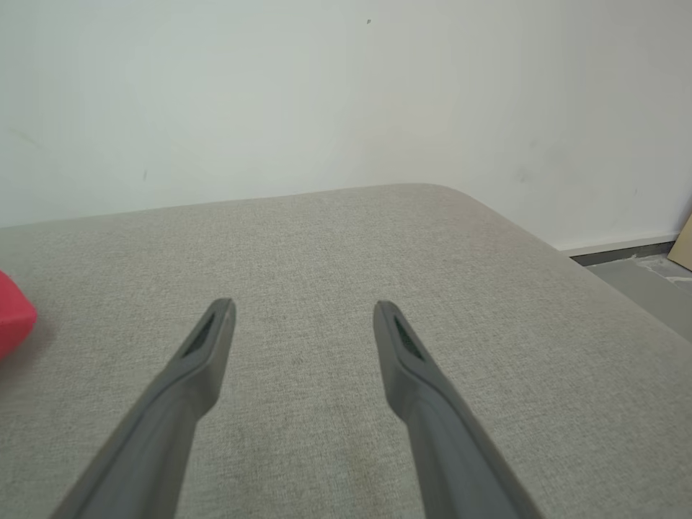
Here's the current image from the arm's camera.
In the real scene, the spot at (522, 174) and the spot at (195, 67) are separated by 0.639 metres, point to point.
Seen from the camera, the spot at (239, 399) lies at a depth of 0.185 metres.
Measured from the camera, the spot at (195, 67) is 0.481 metres away.
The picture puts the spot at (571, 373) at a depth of 0.221 metres.
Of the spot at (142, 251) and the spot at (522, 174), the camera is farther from the spot at (522, 174).
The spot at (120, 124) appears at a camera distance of 0.487 metres.
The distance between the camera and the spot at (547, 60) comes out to 0.640 metres.
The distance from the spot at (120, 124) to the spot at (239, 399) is 0.492 metres.
